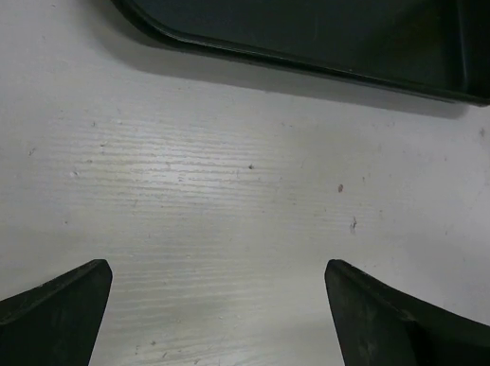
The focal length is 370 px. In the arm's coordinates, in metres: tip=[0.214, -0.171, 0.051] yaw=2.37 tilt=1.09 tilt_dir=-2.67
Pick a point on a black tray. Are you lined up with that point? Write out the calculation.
Black tray: pixel (431, 46)
Going straight down, the gripper lands at: (175, 269)
Offset right in the picture: about 0.222 m
Offset up in the picture: about 0.184 m
Picture right, in the arm's axes = (cos(yaw), sin(yaw)) = (cos(2.37), sin(2.37)) = (-0.717, 0.697)
Picture up, in the arm's axes = (-sin(yaw), cos(yaw)) = (-0.697, -0.717)
Move = offset right * picture right + offset up * picture up = 0.222 * (-0.717, 0.697) + 0.184 * (-0.697, -0.717) = (-0.287, 0.023) m
Target = tip + move = (0.214, -0.171) + (-0.287, 0.023) = (-0.073, -0.148) m
Distance to move = sqrt((-0.287)^2 + 0.023^2) = 0.288 m
Lined up (within 0.02 m)? 0.288 >= 0.02, so no
